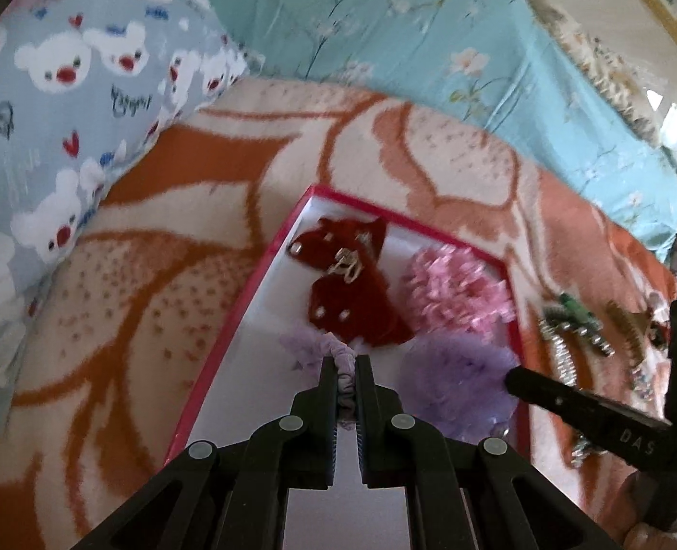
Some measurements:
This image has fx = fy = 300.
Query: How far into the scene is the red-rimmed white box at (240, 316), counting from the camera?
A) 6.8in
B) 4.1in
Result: A
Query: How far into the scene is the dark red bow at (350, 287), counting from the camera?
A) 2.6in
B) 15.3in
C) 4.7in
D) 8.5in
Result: D
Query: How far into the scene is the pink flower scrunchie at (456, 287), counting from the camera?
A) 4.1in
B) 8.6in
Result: B
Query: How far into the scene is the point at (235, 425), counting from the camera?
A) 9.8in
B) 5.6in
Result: B
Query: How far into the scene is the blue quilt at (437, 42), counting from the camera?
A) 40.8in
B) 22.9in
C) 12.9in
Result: C
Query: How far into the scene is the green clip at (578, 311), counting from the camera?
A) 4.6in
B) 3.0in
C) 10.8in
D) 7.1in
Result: C
